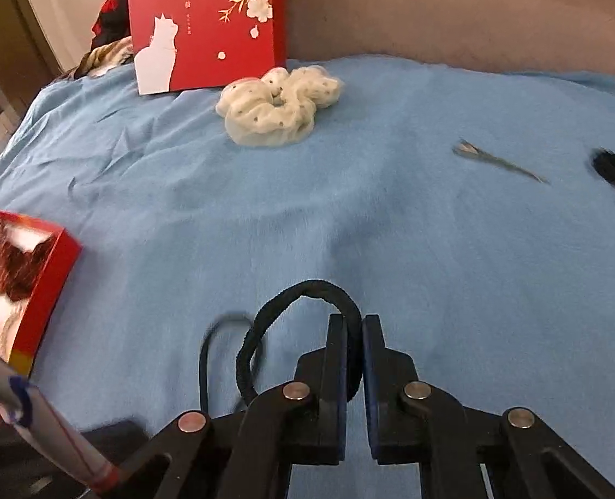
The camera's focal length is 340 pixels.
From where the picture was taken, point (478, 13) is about 299 mm away.
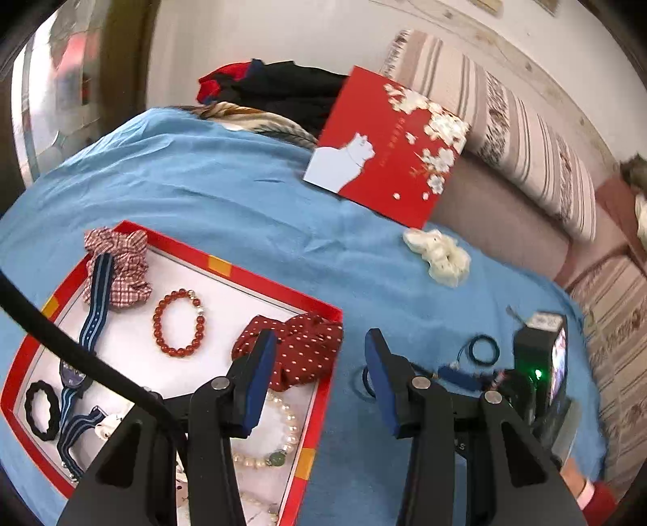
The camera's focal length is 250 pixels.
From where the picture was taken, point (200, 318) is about 196 mm away.
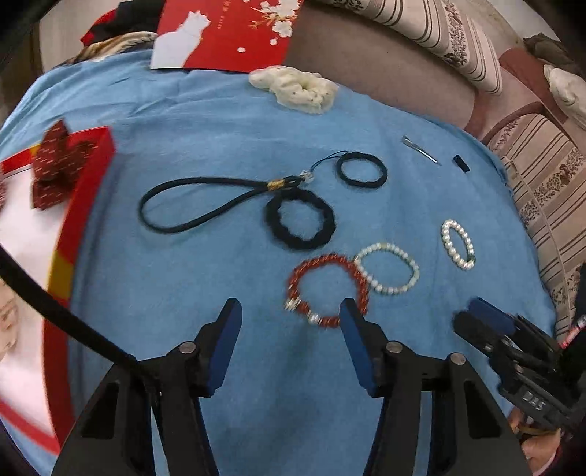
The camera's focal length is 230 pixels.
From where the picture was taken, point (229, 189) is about 171 mm away.
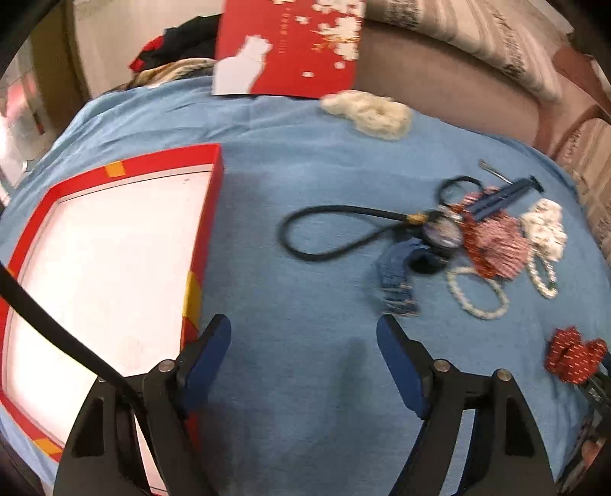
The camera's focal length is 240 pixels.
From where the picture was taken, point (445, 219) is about 160 mm away.
